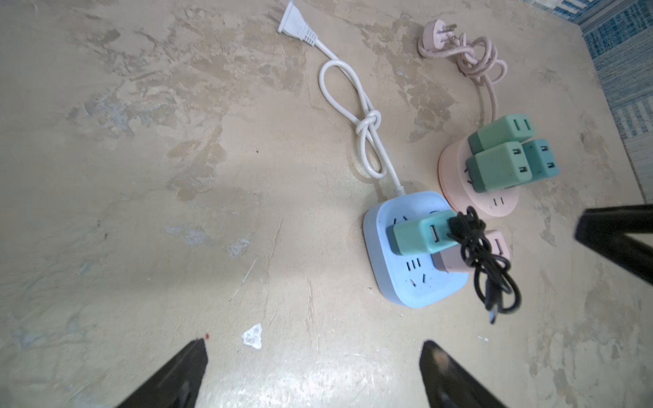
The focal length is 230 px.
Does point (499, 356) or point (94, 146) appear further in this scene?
point (499, 356)

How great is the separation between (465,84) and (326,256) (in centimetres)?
33.9

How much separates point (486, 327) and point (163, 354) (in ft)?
1.069

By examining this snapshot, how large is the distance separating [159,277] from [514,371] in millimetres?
381

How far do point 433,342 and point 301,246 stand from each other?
0.483 feet

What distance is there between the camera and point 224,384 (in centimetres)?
17.7

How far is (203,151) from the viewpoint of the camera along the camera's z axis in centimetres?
21.3

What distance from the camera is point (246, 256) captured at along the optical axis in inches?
7.99

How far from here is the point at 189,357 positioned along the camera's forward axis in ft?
0.259

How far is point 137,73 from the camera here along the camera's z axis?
0.211 m

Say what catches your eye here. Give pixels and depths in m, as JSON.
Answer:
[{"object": "flat white two-pin plug", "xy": [293, 23], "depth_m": 0.258}]

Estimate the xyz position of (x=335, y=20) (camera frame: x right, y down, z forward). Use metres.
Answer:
(0.030, -0.218, 0.301)

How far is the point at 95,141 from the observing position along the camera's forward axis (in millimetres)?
189

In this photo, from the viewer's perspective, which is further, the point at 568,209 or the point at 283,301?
the point at 568,209

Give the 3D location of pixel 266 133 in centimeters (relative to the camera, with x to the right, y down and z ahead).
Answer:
(-4.9, -6.2, 23.5)

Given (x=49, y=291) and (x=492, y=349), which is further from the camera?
(x=492, y=349)

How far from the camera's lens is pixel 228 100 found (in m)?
0.232

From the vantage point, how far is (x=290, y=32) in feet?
0.862
